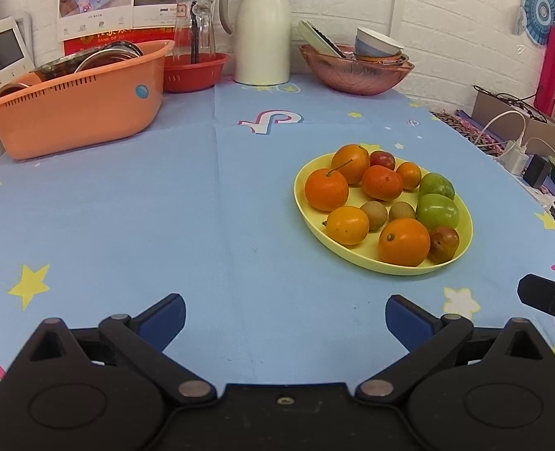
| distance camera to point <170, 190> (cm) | 30.6 |
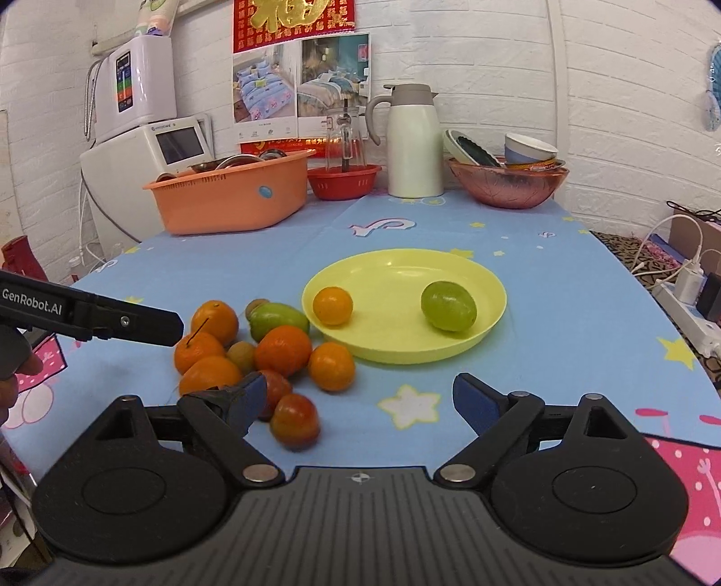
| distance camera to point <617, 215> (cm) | 67.7 |
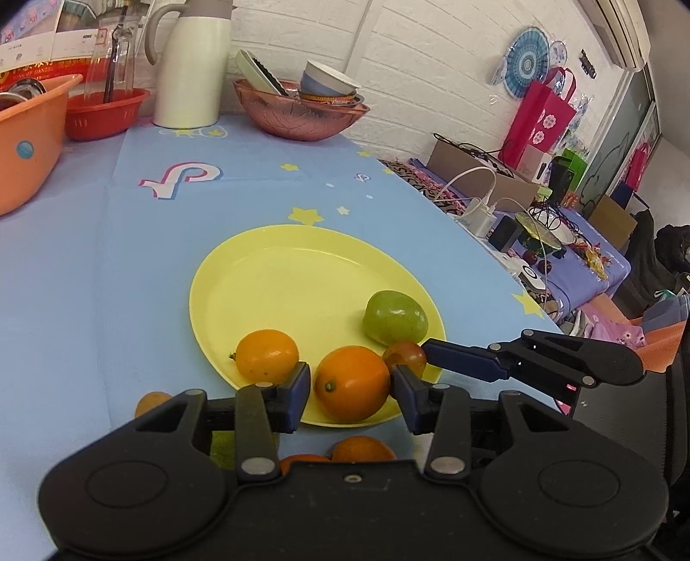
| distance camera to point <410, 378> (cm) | 12.4 |
